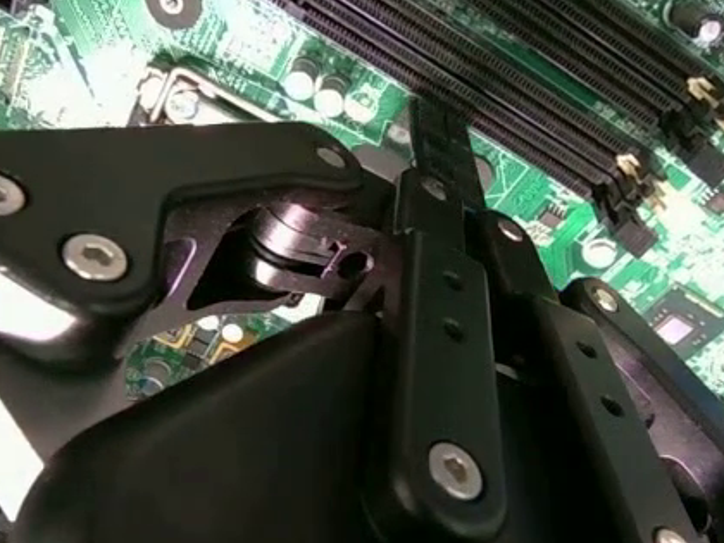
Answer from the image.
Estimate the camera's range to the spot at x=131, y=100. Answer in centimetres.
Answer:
Approximately 16 centimetres.
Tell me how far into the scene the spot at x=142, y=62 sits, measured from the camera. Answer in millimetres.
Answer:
Approximately 154 millimetres.
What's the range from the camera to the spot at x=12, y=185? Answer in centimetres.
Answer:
Approximately 8 centimetres.
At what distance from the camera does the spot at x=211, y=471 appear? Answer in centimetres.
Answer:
Approximately 6 centimetres.
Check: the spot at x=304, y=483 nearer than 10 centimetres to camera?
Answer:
Yep.
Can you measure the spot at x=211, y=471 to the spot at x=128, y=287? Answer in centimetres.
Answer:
Approximately 2 centimetres.
